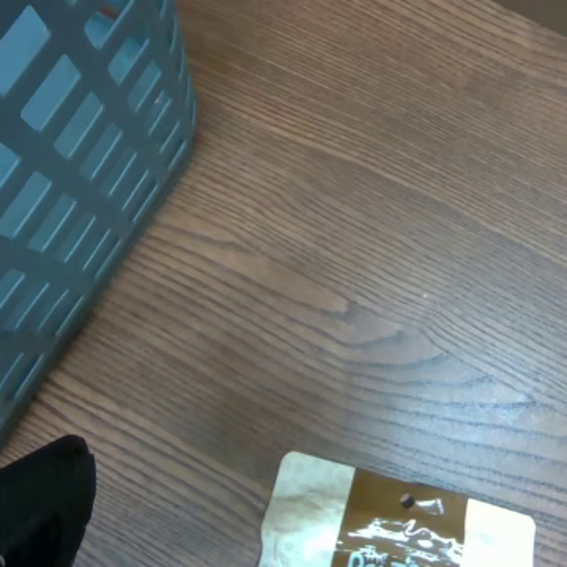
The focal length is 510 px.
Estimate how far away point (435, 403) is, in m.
0.319
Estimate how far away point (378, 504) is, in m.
0.295
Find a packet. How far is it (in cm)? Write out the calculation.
Location: (352, 518)
Edge pixels: (268, 509), (506, 509)
Size in the image = 506 - 268 = 238 px
Real size ≈ 14.1 cm
Distance = focal length × real size / size in the image = 510 × 14.1 / 238 = 30.2 cm
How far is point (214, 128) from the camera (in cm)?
34.9
